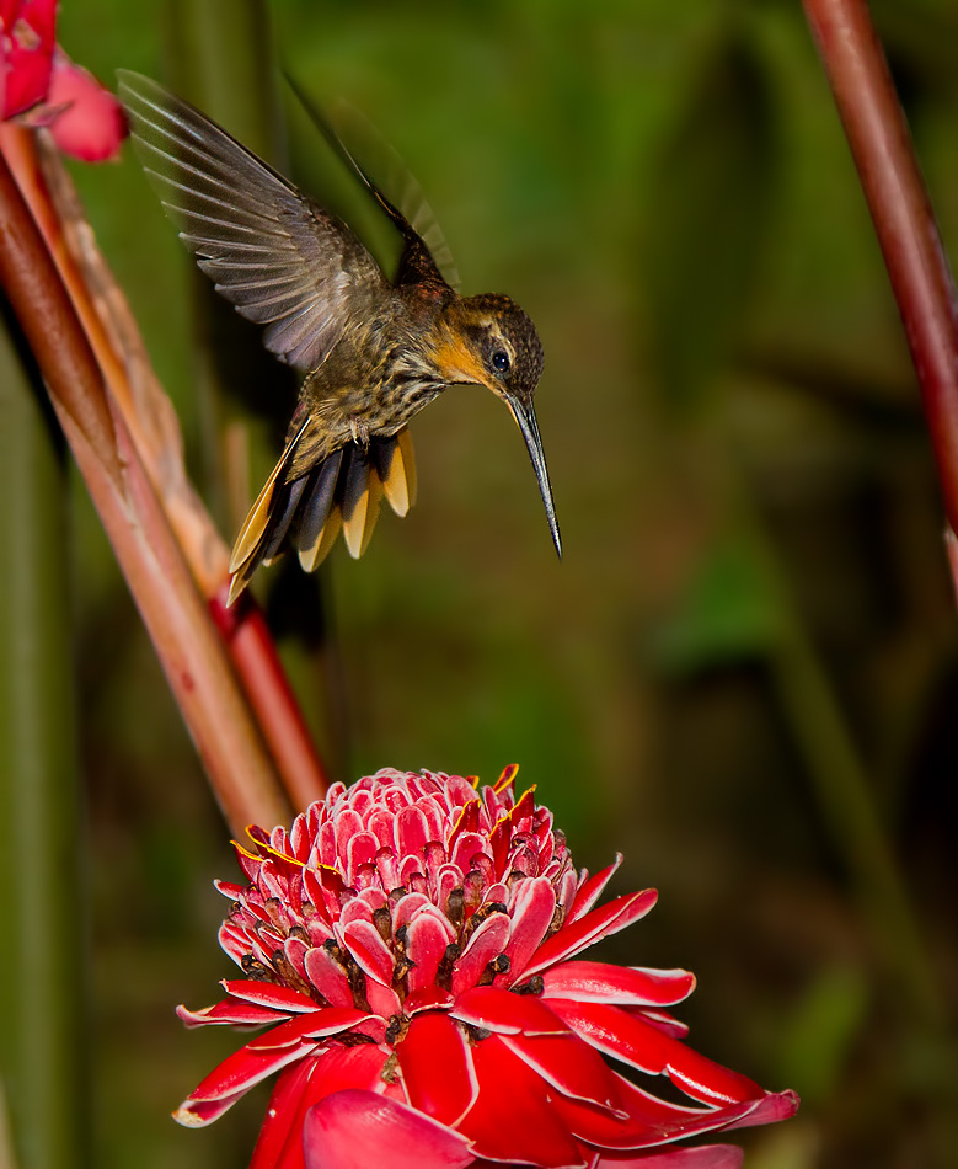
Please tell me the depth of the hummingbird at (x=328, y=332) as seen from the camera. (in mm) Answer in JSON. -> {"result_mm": 393}
